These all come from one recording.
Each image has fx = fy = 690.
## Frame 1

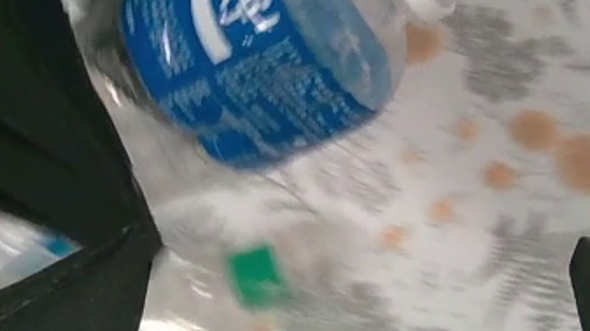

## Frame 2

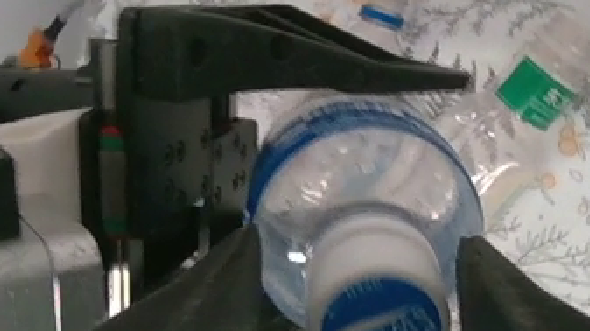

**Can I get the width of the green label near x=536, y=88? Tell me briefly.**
About 3.5 cm, judging by the image.

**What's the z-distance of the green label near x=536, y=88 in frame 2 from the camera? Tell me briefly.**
36.5 cm or so.

